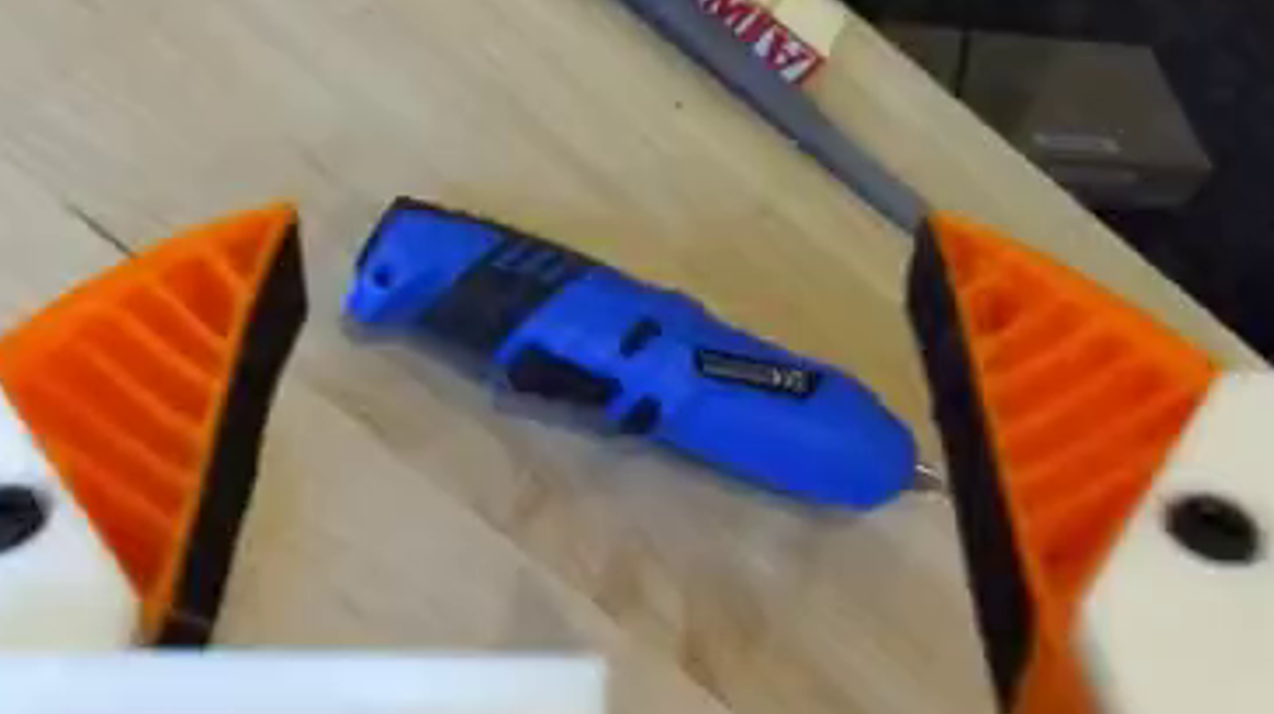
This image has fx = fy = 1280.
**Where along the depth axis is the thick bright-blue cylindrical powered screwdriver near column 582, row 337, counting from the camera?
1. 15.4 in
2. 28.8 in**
1.

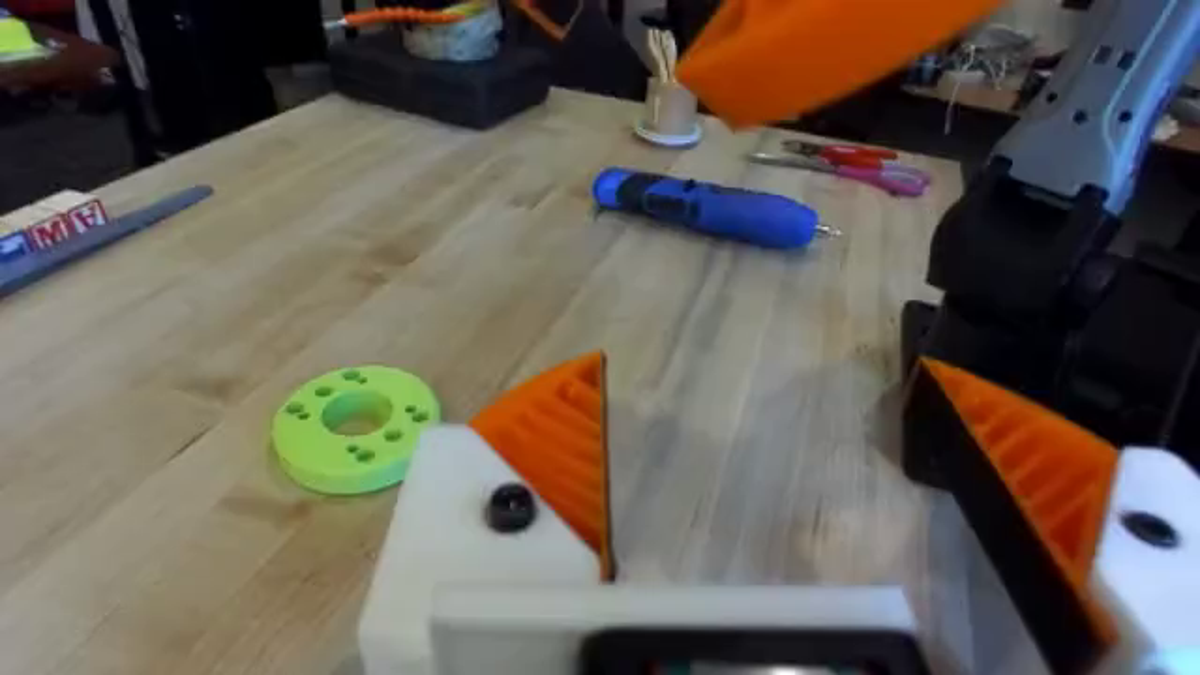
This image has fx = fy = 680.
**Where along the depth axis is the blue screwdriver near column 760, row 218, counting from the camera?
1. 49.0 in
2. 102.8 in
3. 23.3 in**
3.

